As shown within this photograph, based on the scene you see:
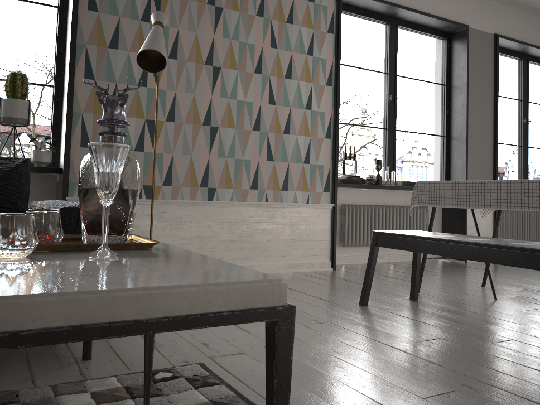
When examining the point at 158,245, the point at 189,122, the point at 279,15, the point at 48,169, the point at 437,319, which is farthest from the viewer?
the point at 279,15

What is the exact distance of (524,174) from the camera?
249 inches

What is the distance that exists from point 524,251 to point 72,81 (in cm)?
293

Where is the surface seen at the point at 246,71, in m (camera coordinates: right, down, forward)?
(-0.20, -1.09, 4.06)

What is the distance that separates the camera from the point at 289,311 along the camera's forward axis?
0.80m

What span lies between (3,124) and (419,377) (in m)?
2.88

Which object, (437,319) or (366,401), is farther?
(437,319)

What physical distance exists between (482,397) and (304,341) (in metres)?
0.79

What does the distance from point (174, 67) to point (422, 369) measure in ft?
9.16

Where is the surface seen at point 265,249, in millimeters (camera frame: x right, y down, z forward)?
(-40, 394, 4188)

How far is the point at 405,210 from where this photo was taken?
524cm

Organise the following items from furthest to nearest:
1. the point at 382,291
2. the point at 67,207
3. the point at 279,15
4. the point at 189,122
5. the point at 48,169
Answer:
the point at 279,15 > the point at 189,122 > the point at 382,291 > the point at 48,169 > the point at 67,207

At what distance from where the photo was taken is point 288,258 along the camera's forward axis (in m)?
4.31

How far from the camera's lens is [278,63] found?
4213 millimetres

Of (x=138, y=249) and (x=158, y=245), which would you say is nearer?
(x=138, y=249)

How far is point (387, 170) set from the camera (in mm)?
4954

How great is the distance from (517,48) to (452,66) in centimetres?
117

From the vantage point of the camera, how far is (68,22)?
11.4ft

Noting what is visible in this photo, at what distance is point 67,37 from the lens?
3.45 m

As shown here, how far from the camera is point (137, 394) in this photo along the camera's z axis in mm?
1570

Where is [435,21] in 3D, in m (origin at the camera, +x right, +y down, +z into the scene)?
(1.78, -1.95, 5.21)

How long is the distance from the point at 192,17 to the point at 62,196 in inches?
66.4

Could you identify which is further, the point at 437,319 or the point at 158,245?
the point at 437,319
